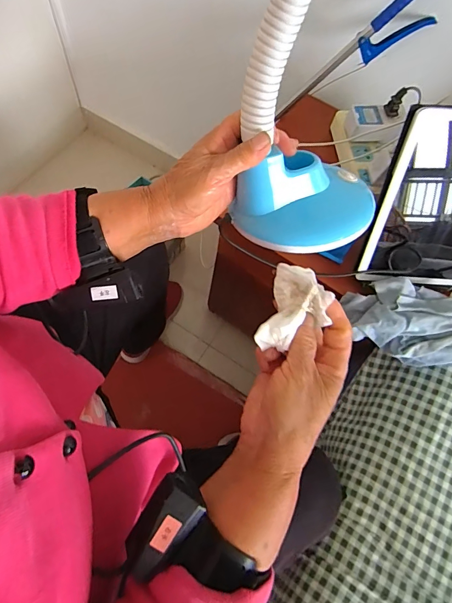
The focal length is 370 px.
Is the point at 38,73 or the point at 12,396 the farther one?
the point at 38,73

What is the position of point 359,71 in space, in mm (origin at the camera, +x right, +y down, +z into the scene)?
(223, -390, 616)

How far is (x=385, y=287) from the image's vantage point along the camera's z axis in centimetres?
54.2

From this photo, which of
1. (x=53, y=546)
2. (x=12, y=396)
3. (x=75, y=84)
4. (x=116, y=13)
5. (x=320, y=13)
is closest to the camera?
(x=53, y=546)

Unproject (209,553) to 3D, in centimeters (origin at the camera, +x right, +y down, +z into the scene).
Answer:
(-1.2, 17.3, 26.9)

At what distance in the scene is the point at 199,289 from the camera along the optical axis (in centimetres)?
141.7

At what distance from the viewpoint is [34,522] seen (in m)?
0.230

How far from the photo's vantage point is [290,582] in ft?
1.676

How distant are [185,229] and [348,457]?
0.427 metres

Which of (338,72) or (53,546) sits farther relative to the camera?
(338,72)

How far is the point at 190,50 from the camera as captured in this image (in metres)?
1.081

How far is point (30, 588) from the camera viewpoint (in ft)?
0.690

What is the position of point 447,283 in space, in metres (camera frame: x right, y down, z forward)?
(0.324, -0.028, 0.567)

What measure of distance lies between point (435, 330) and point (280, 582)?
0.396 m

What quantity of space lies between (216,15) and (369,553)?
1.246 metres

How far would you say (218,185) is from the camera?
1.023 feet

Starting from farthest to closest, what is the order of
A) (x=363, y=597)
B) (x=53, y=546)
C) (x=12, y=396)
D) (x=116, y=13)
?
(x=116, y=13) → (x=363, y=597) → (x=12, y=396) → (x=53, y=546)

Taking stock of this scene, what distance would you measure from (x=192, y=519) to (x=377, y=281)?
41.1 cm

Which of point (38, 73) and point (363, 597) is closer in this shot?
point (363, 597)

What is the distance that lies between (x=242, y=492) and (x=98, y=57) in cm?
124.4

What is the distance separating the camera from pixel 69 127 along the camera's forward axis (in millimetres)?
1192

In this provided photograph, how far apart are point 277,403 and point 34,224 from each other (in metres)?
0.243

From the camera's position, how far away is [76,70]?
42.71 inches
